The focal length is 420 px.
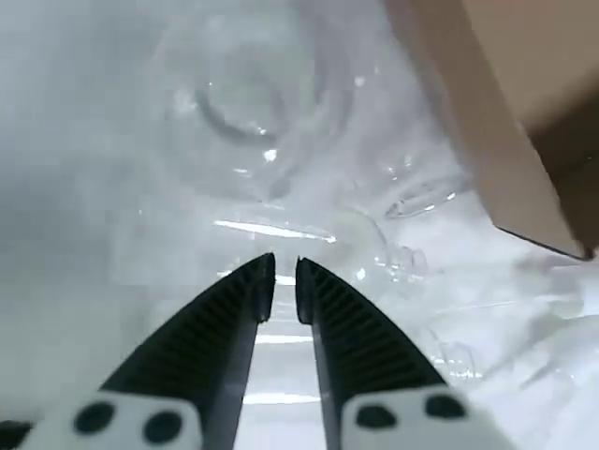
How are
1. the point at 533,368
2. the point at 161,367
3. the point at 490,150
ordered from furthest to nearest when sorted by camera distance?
1. the point at 533,368
2. the point at 490,150
3. the point at 161,367

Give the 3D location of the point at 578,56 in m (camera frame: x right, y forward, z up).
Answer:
(0.120, 0.186, 0.074)

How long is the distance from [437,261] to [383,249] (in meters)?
0.027

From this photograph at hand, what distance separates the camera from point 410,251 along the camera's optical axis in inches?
7.48

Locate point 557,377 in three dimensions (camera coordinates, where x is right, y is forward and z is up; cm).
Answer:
(12.5, 21.2, -7.6)

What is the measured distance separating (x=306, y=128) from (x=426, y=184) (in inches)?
2.30

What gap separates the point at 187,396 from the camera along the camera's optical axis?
81 millimetres

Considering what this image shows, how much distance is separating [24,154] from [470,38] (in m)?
0.166

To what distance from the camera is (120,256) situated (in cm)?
17.3

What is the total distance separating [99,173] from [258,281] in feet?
0.295

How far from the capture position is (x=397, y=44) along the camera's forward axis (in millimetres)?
174

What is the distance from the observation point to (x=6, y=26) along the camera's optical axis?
0.155 m

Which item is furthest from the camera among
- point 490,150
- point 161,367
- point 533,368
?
point 533,368

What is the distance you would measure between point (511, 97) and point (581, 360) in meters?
0.135

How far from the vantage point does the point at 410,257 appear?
0.190 metres

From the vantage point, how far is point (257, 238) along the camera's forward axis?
7.05 inches

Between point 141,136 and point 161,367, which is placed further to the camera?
point 141,136

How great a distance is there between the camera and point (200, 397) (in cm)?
8.1

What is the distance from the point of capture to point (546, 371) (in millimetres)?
211

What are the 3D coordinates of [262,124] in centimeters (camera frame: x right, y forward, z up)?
(-1.8, 17.2, 4.1)

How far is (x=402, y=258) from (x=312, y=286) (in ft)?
0.261

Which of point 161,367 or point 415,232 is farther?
point 415,232
